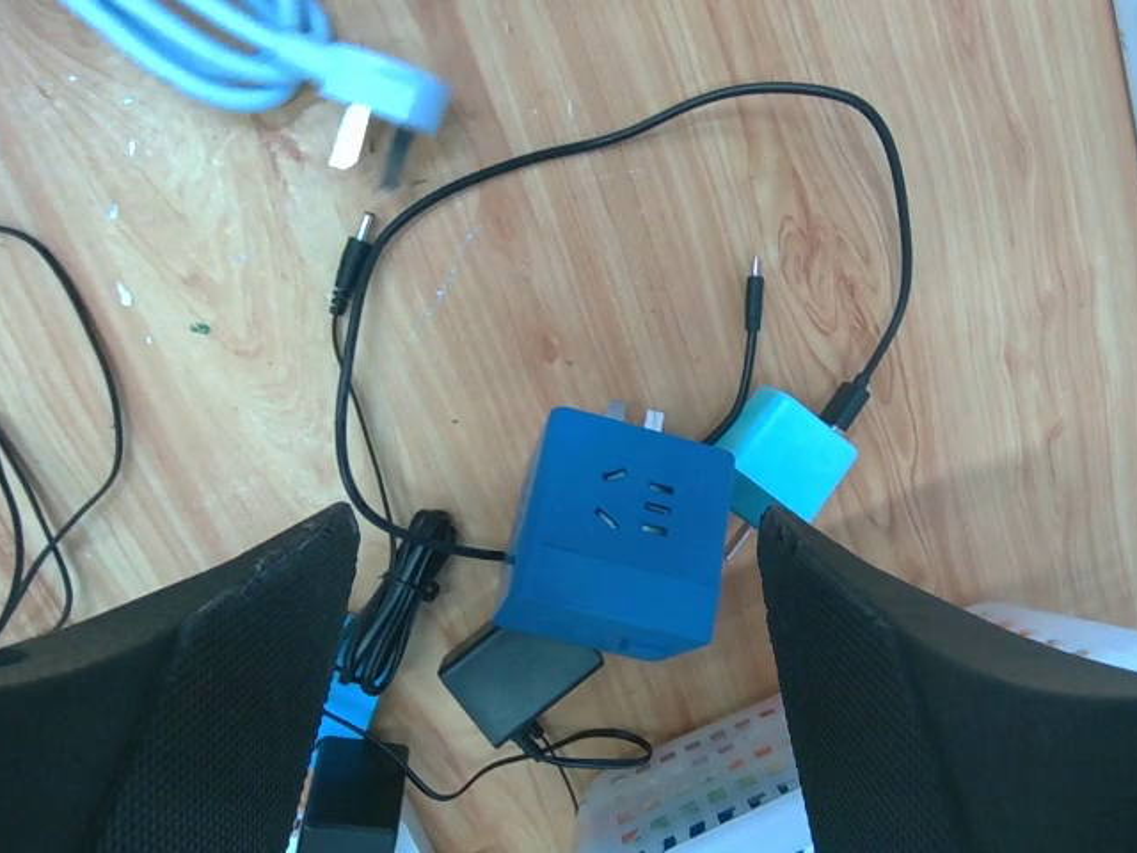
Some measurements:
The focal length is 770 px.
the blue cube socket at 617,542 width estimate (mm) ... 59
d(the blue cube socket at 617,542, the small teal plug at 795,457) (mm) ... 86
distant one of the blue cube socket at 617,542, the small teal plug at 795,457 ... small teal plug
